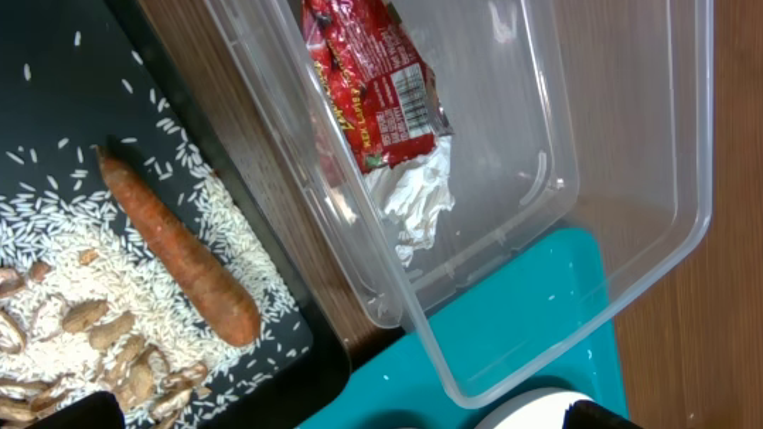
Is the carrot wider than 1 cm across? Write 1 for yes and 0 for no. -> 1
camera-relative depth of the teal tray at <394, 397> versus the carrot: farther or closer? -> Farther
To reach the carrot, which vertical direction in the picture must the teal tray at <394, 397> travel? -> Up
